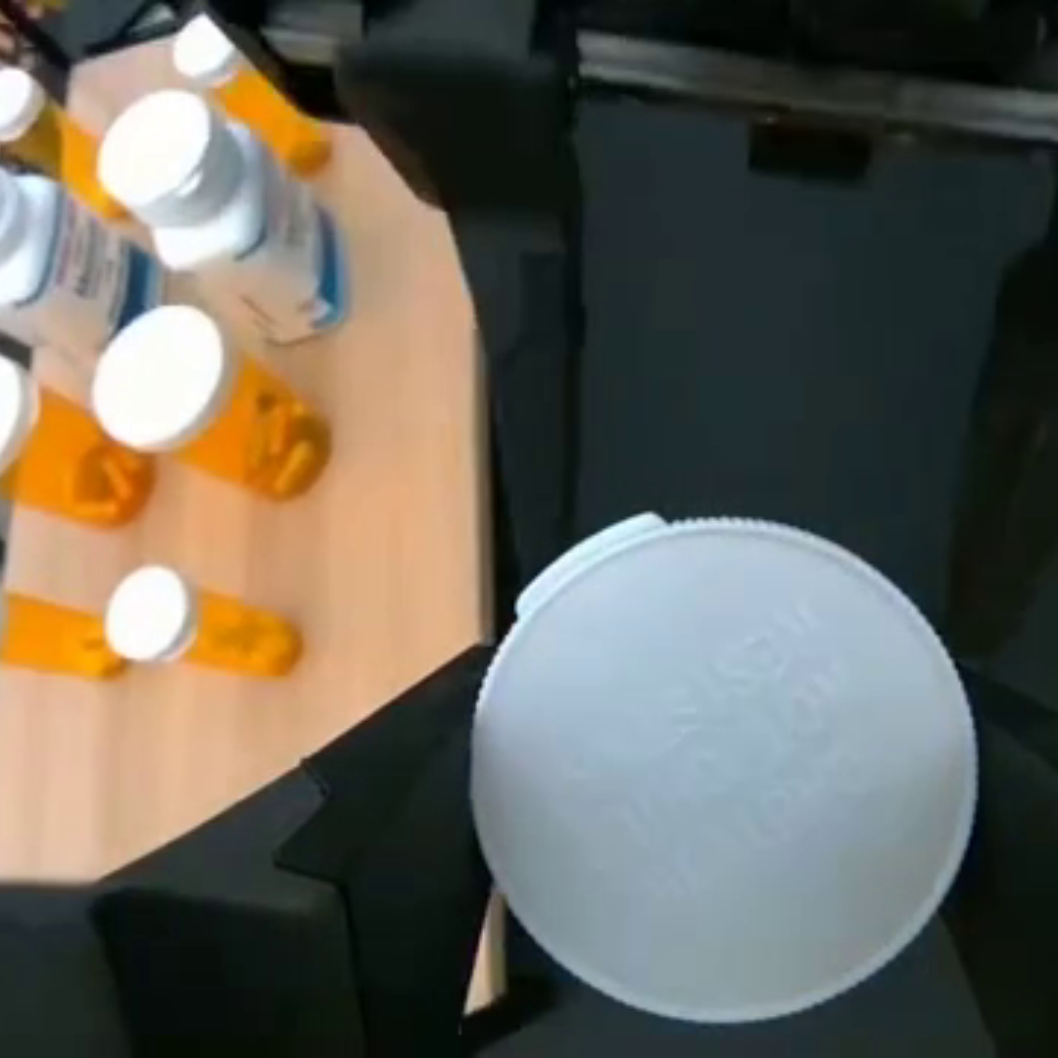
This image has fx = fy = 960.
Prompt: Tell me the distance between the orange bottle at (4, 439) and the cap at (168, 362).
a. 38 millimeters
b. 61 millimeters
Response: b

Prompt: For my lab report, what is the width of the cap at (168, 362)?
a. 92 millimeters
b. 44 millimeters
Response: b

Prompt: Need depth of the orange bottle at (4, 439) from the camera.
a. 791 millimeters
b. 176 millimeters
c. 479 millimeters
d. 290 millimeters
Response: d

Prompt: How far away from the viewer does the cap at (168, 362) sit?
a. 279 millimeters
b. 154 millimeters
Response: a

